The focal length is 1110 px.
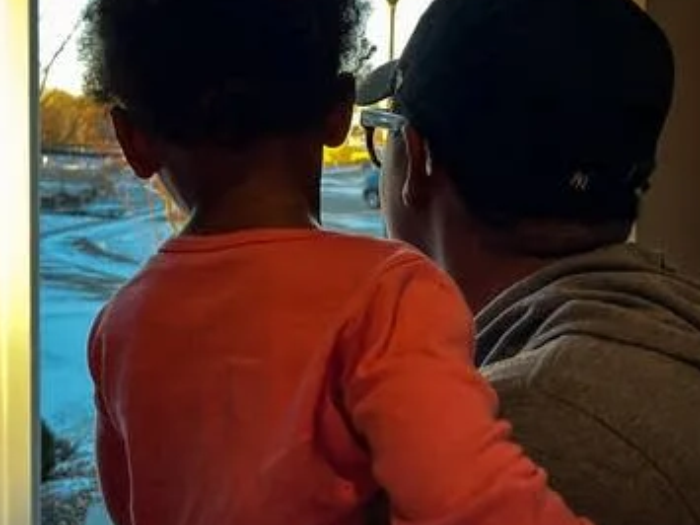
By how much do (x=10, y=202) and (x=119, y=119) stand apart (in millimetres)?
1517

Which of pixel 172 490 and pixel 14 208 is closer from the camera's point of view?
pixel 172 490

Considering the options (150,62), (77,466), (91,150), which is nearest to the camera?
(150,62)

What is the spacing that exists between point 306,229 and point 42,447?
1815 millimetres

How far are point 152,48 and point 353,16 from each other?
0.14 m

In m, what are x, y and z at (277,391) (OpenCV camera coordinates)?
(-0.04, 0.07, 0.63)

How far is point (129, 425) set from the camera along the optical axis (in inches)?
26.9

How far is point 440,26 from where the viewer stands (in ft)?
2.44

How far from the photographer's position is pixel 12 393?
2201mm

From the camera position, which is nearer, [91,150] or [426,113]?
[426,113]

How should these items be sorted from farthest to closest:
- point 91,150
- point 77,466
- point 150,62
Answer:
1. point 77,466
2. point 91,150
3. point 150,62

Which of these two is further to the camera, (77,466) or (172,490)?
(77,466)

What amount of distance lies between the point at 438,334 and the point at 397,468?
0.25ft

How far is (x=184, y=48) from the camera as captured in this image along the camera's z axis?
66cm

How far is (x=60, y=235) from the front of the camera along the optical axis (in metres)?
2.17

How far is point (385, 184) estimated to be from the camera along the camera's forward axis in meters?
0.83

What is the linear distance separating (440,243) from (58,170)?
1468mm

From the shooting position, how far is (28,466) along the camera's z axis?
2.23 metres

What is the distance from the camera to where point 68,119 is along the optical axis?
2.01 metres

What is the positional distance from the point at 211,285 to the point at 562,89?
25 cm

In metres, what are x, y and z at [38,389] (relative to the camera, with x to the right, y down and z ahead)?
(-0.63, 0.26, 2.25)

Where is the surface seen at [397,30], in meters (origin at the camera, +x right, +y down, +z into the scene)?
(0.06, -0.28, 1.33)

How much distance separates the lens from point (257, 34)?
0.66 m
